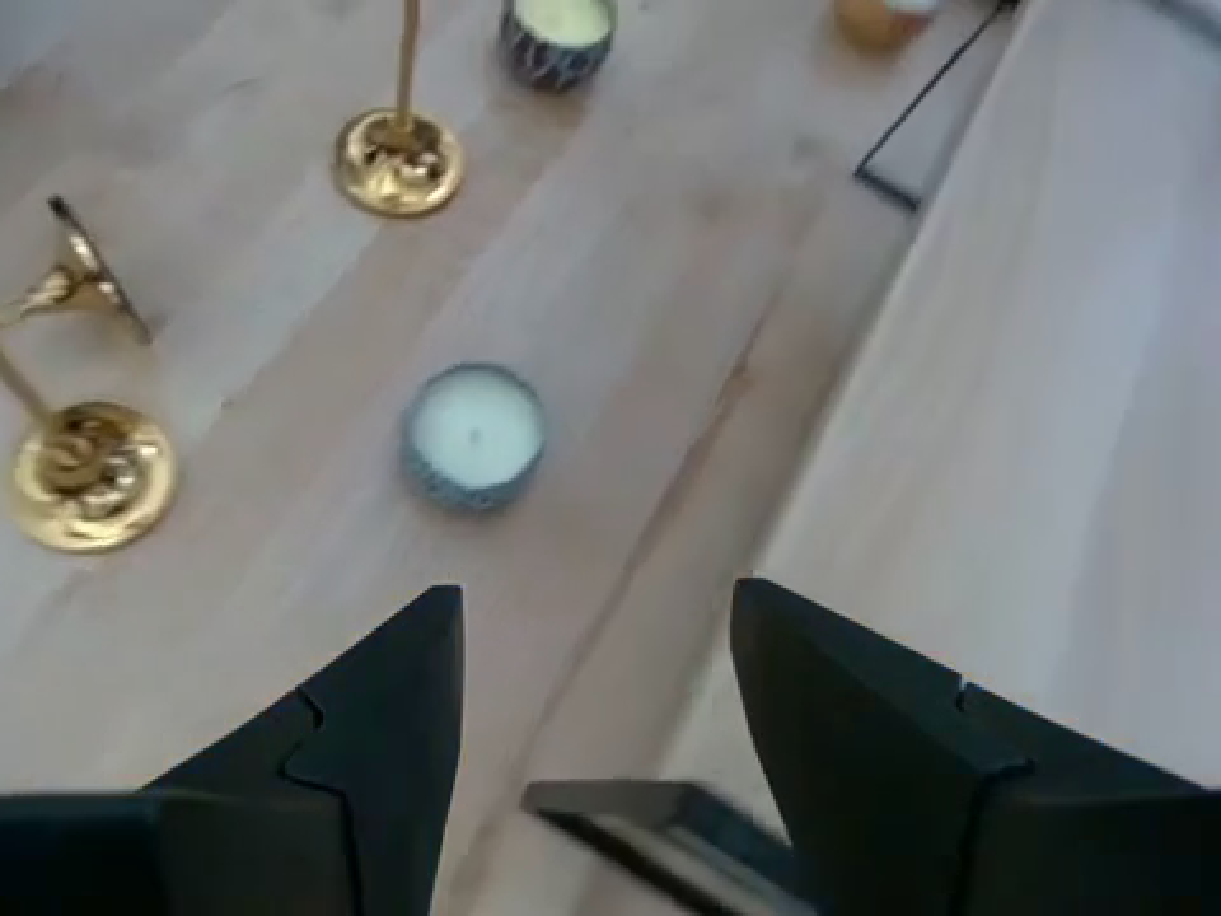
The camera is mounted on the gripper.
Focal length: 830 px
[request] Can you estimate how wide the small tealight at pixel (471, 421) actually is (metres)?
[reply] 0.061 metres
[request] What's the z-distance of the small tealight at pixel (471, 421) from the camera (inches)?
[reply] 14.0 inches
